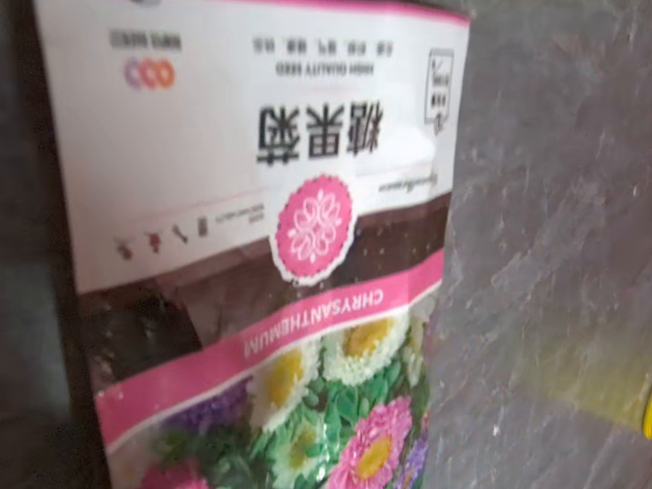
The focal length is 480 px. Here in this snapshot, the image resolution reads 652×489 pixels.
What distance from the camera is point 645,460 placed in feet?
1.603

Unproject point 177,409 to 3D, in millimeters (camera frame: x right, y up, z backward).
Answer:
(-30, -31, -89)

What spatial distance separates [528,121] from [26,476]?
0.169 metres

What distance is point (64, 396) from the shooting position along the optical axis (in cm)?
7.4

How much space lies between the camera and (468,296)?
6.76 inches

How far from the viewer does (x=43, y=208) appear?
0.217 ft

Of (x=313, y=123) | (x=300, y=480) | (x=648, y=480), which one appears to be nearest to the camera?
(x=313, y=123)

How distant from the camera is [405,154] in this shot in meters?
0.126

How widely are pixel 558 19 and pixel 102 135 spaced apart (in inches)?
6.09

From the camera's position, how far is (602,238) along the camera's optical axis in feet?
0.836

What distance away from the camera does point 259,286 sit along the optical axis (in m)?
0.099

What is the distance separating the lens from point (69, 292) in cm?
7.1

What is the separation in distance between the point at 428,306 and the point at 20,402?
114 millimetres

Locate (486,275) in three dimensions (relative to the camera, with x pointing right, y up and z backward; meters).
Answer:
(0.053, -0.011, -0.176)

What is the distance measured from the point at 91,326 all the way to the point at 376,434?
3.74 inches

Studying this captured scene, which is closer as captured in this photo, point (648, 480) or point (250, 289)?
point (250, 289)

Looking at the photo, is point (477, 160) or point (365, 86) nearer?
point (365, 86)

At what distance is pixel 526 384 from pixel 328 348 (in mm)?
141

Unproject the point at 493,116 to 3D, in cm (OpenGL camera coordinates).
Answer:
(4.8, 3.5, -15.6)

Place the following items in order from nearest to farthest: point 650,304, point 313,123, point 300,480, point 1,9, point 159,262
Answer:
1. point 1,9
2. point 159,262
3. point 313,123
4. point 300,480
5. point 650,304

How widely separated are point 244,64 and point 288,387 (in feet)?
0.224

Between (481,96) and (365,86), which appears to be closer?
(365,86)

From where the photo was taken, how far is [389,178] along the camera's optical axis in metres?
0.123
